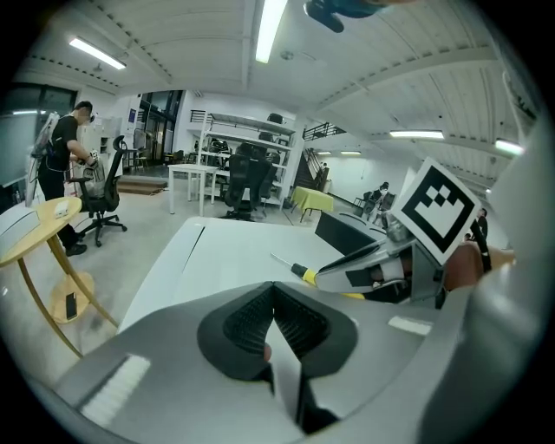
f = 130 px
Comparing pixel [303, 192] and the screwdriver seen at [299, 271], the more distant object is pixel [303, 192].
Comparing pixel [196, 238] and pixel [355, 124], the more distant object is pixel [355, 124].
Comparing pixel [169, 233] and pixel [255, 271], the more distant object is pixel [169, 233].
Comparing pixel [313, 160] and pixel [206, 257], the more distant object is pixel [313, 160].
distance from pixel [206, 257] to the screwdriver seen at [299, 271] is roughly 15cm
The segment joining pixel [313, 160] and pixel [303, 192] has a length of 380cm.
